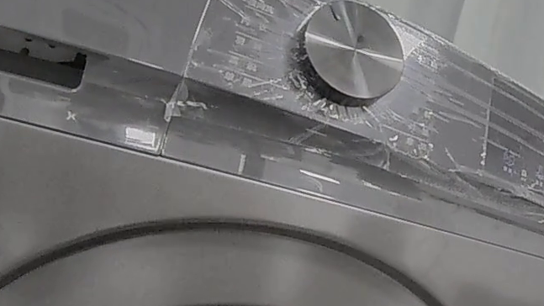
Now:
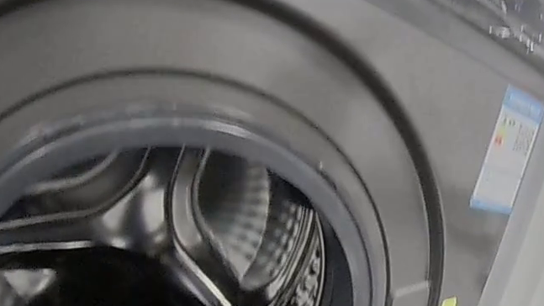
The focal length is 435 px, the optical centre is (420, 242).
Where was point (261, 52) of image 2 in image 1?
[313, 282]
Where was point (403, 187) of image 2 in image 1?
out of view
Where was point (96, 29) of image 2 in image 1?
[149, 272]
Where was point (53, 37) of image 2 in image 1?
[108, 281]
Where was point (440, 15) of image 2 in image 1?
[488, 220]
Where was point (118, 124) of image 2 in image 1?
out of view
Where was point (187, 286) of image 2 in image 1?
out of view
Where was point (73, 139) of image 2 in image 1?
out of view
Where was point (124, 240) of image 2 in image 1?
out of view
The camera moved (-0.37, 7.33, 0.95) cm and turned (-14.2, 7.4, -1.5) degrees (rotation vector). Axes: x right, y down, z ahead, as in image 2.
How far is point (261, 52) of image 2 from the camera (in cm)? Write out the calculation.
Match in image 1: (313, 282)
Lens distortion: too large to triangulate
Estimated depth ≈ 24.2 cm
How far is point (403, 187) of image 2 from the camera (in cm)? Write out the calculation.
Match in image 1: out of view, so can't triangulate
Estimated depth ≈ 35.0 cm
